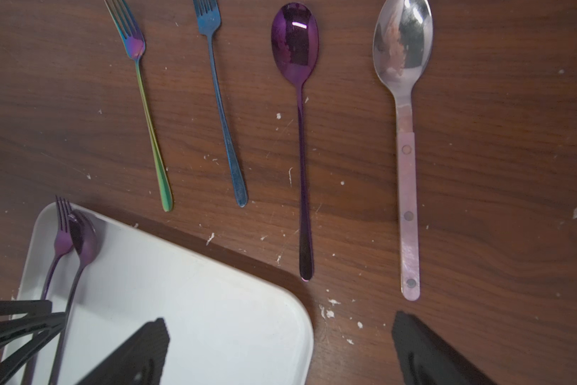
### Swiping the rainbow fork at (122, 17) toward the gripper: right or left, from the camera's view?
Right

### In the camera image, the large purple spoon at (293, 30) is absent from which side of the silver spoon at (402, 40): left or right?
Right

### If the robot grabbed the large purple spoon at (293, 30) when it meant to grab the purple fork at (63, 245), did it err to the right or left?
Right

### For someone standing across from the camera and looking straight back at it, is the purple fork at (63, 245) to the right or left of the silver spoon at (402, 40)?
Right

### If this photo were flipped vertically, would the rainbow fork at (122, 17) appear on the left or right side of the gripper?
Left

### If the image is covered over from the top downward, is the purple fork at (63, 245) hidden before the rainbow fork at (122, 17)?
No

